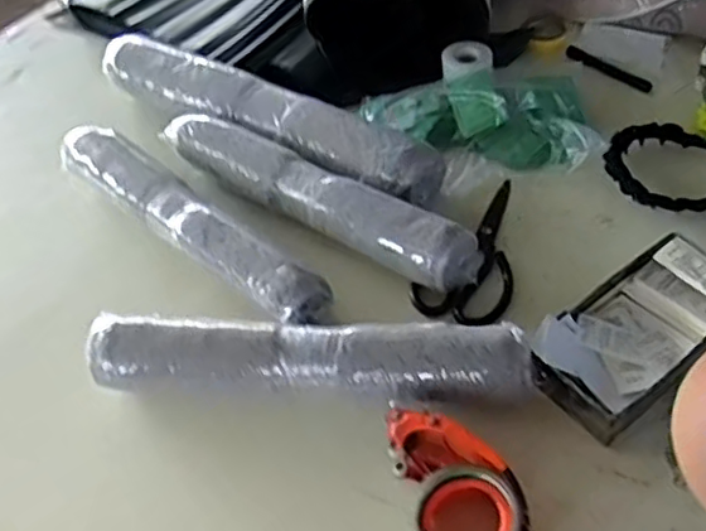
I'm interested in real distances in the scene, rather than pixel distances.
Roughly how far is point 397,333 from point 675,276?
10.84 inches

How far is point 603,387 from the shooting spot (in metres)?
0.637

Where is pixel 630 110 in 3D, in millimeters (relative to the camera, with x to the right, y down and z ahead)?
(351, -196, 897)

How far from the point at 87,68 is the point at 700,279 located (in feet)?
2.838

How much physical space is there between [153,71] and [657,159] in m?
0.635

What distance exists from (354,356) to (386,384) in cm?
3.8

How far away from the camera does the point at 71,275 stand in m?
0.883

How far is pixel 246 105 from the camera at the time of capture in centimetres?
91.8

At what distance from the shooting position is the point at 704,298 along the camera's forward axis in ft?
2.186

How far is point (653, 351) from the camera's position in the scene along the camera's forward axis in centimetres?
65.6

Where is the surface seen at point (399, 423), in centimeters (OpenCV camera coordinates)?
(4.1, 13.4, 63.9)

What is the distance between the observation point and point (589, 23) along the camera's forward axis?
39.52 inches

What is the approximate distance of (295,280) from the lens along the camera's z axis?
2.440ft

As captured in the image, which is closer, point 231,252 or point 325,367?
point 325,367

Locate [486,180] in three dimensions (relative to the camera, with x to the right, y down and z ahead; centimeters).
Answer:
(15.9, -10.0, 87.0)

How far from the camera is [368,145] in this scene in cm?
83.6

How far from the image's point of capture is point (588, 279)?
796mm

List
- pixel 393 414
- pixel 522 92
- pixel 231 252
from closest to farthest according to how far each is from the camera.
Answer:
1. pixel 393 414
2. pixel 231 252
3. pixel 522 92

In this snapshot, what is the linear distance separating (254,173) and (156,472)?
1.084ft

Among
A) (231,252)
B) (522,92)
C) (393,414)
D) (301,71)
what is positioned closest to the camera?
(393,414)

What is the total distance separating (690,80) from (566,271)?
0.321 metres

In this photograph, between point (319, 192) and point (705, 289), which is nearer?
point (705, 289)

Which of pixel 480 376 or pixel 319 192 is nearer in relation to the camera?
pixel 480 376
